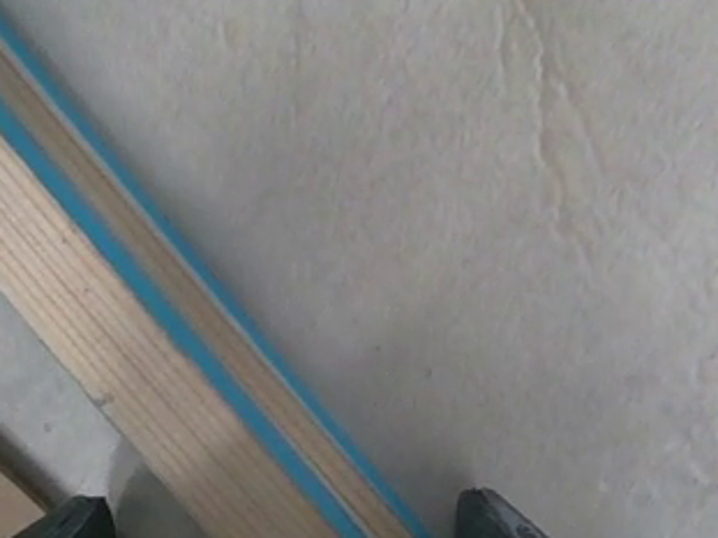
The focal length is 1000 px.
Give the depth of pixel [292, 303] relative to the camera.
Approx. 14.8 cm.
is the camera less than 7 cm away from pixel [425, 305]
No.
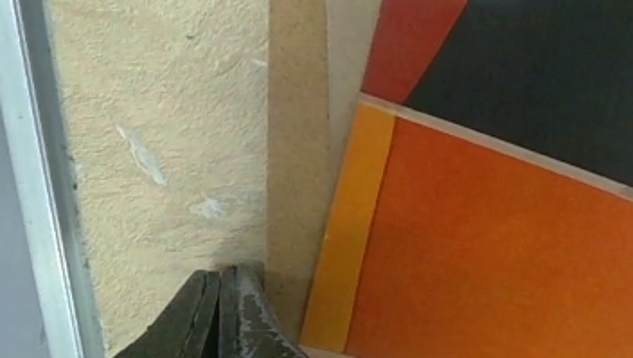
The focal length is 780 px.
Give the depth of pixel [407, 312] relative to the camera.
Approx. 13.6 cm.
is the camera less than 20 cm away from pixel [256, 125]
Yes.
